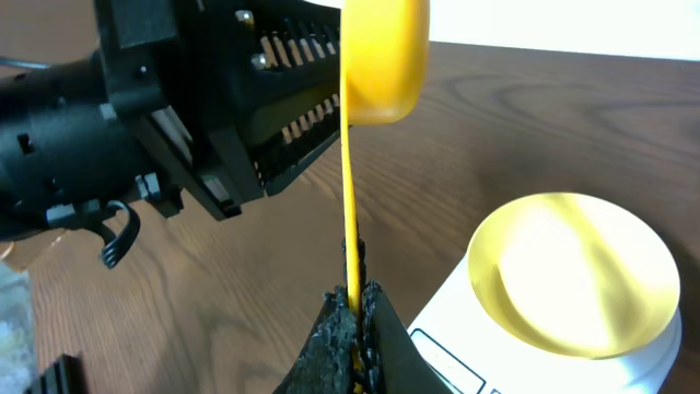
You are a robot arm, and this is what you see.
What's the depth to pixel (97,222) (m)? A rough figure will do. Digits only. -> 0.14
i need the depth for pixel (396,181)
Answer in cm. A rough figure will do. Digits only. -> 45
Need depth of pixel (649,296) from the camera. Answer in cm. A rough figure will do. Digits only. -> 22
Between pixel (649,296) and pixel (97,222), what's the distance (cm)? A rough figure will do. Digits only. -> 30
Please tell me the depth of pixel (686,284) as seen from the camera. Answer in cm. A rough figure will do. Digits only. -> 27
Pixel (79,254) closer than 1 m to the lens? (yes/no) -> yes
